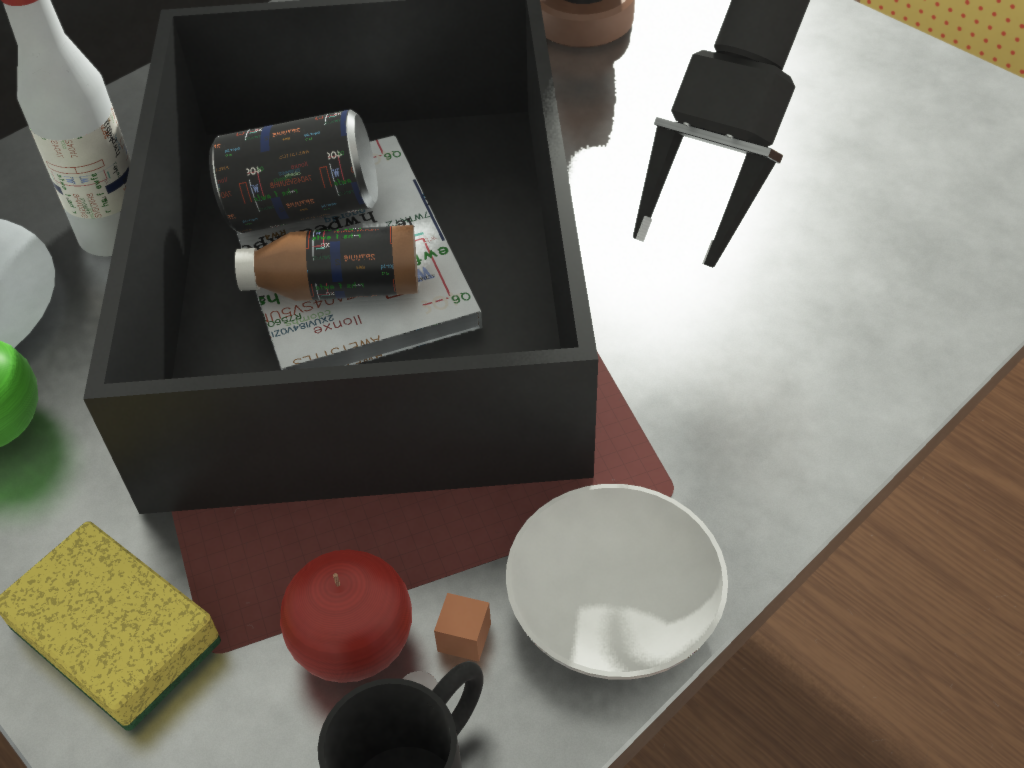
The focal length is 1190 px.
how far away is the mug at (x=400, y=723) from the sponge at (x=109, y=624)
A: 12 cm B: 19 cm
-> B
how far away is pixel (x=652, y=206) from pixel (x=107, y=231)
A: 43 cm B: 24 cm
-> A
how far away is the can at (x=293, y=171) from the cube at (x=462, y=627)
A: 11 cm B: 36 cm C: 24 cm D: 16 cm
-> B
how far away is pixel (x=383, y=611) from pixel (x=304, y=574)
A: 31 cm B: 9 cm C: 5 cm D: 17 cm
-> C
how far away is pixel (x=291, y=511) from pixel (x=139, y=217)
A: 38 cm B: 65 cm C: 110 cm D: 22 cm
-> D
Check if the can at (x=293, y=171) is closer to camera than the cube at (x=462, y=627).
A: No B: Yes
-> A
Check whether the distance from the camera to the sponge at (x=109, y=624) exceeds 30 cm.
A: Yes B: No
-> A
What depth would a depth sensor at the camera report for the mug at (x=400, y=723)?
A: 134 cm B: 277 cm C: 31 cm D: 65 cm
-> D
